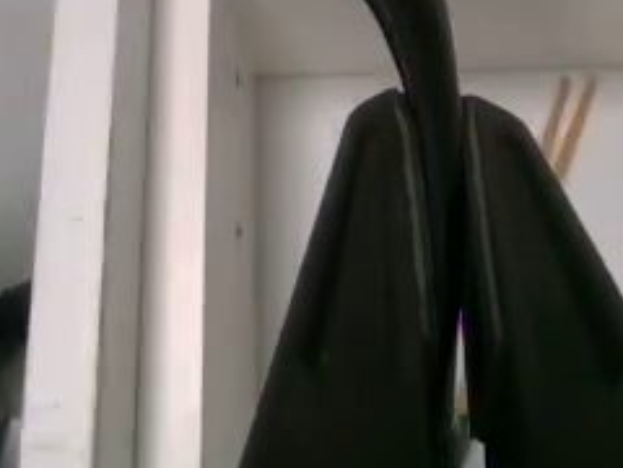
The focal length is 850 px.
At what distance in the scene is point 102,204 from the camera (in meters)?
0.227

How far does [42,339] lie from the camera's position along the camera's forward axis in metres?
0.218

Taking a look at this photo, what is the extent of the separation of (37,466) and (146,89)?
0.113 meters

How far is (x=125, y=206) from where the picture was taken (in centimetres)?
24.2

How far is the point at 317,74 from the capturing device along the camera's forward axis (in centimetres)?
40.9

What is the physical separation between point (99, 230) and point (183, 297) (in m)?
0.041

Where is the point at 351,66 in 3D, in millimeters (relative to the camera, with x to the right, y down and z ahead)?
(20, -81, 403)

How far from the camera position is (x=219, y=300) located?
0.288 metres

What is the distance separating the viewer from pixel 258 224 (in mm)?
400

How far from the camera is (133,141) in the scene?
0.249 m

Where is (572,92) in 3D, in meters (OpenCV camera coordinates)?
(0.127, -0.069, 0.402)

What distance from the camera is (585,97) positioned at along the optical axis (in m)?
0.404
